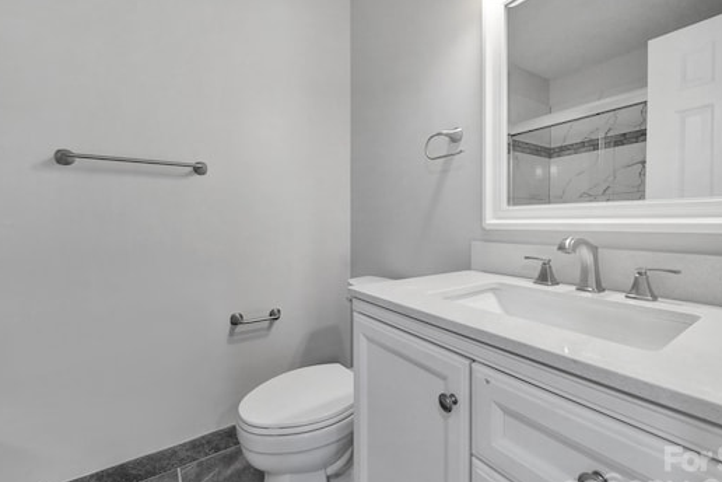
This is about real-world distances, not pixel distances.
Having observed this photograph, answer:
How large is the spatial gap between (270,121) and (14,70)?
85cm

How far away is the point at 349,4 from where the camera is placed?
1.77 m

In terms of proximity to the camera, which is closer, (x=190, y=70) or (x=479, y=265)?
(x=479, y=265)

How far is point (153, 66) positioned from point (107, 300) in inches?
35.8

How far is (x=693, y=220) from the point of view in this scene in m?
0.70

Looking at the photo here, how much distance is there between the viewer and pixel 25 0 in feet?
3.46

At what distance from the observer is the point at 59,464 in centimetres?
116

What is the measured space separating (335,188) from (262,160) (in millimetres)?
409

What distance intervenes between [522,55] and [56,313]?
178 centimetres

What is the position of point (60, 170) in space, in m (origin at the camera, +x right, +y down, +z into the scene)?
(-1.04, -0.25, 1.13)

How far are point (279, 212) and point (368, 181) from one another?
473mm

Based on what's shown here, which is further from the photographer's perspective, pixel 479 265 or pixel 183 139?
pixel 183 139

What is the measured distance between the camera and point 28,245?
1097mm

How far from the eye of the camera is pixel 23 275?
3.58 feet

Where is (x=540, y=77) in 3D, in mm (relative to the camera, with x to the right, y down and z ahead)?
(555, -504, 994)

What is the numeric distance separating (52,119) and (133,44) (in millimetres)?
401

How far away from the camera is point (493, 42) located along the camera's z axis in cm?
107

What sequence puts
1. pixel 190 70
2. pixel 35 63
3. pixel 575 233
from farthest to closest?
1. pixel 190 70
2. pixel 35 63
3. pixel 575 233

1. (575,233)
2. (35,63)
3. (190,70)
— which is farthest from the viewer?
(190,70)

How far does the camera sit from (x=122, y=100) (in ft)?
3.99

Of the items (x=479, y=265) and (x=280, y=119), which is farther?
(x=280, y=119)

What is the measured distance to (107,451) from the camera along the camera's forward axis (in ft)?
4.06

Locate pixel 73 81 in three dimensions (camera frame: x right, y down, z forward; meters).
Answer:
(-1.01, -0.56, 1.13)
